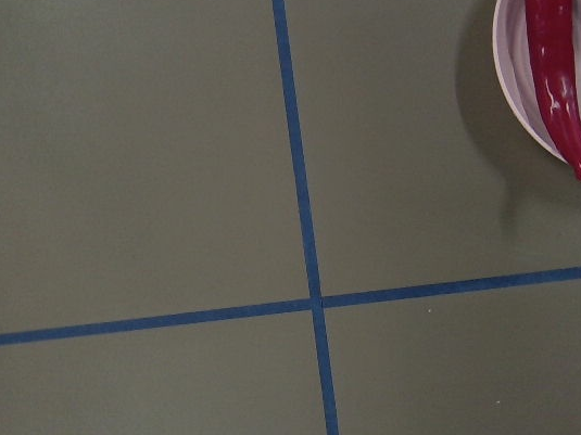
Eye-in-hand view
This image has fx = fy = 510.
the chili depth (from camera):
15 in.
range to the spot at x=514, y=206:
16 in.
the spot at x=353, y=263 camera distance:
17 in.
